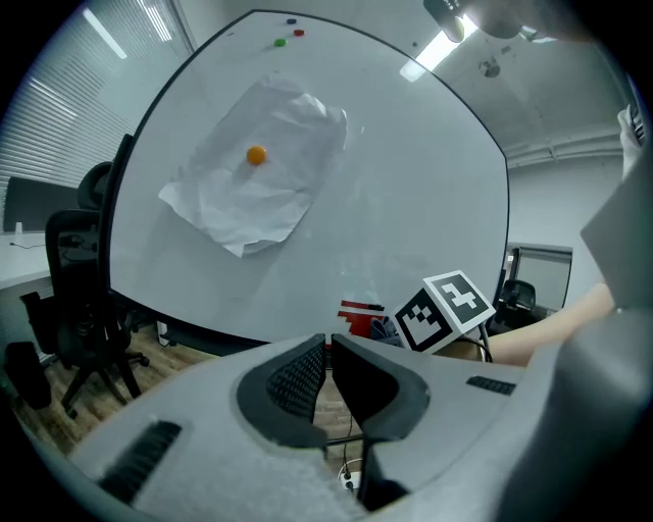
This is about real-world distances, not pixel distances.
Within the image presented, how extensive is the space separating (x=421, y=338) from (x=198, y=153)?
15.47 inches

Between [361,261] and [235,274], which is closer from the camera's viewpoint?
[235,274]

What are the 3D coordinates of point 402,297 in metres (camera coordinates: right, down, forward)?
(0.160, 0.074, 0.299)

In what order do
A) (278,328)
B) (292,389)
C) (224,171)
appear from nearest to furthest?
(292,389), (224,171), (278,328)

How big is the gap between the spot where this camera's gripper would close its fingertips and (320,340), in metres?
0.017

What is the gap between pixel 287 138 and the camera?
0.201 m

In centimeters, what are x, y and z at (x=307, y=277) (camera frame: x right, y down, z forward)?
(-3.0, 2.5, 24.5)

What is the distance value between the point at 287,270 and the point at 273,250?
0.124ft

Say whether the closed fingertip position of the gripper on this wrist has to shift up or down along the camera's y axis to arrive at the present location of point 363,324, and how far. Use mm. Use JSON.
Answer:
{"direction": "down", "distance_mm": 70}

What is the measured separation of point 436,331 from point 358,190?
231mm

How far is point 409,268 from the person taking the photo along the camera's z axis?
0.962 feet

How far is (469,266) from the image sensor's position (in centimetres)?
35.6

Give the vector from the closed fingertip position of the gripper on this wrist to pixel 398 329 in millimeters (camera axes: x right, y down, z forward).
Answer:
(75, 25, 50)

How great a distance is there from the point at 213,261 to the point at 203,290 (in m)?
0.052

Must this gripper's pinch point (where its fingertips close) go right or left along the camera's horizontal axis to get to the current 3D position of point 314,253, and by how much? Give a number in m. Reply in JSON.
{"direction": "left", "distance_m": 0.026}

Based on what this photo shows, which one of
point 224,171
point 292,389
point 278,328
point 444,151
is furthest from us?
point 444,151

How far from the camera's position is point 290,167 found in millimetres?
211

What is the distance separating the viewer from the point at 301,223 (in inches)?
9.04

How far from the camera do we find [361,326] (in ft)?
0.933

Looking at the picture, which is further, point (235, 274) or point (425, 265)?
point (425, 265)

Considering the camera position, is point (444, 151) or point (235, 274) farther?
point (444, 151)

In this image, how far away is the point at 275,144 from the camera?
0.200 m

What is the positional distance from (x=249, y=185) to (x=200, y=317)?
23.1 centimetres

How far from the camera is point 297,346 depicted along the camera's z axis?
87 mm

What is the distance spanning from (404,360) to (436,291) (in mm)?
96

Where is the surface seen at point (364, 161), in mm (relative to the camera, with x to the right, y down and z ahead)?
(68, -178, 239)

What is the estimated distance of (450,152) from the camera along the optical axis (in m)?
0.290
